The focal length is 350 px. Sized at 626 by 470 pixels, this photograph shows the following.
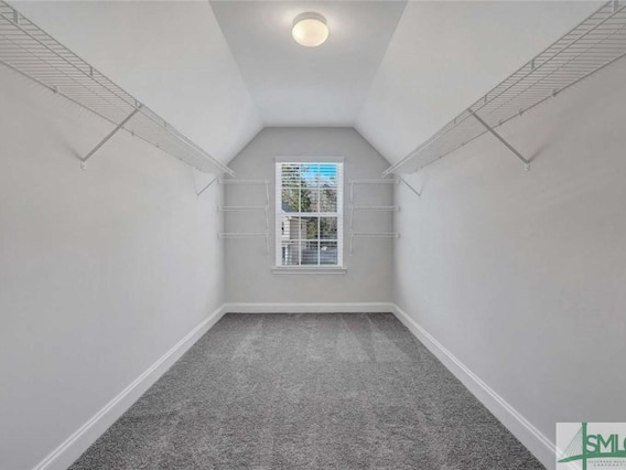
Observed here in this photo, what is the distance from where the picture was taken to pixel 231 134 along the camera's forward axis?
12.5 feet

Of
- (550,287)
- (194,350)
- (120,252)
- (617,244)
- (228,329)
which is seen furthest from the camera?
(228,329)

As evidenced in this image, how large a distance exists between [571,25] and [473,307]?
1686 mm

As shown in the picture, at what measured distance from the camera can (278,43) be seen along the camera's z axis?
8.18 feet

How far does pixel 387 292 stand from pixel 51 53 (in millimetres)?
4172

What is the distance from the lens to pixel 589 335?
1.44m

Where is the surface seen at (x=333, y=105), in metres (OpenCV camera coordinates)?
(0.22, -1.38, 3.74)

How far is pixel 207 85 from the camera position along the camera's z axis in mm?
2649

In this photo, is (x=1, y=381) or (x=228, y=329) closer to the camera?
(x=1, y=381)

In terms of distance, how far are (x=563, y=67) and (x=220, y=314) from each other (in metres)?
4.13

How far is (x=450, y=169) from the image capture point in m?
2.84

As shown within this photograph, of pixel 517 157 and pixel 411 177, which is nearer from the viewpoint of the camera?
pixel 517 157

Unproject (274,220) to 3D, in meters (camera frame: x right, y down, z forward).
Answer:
(-0.51, -0.20, 4.74)

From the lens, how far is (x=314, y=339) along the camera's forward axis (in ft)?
11.9

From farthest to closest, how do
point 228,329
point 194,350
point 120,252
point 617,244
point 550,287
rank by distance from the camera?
point 228,329 > point 194,350 > point 120,252 > point 550,287 > point 617,244

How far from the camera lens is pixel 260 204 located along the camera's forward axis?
4.69m

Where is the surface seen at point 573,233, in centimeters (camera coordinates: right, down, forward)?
(113, -1, 151)

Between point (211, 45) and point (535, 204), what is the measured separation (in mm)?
2165

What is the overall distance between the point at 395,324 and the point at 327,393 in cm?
188

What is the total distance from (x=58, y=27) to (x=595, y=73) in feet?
7.15

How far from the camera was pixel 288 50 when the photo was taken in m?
2.59

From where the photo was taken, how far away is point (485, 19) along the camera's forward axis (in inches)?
66.1

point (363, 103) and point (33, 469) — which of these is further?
point (363, 103)
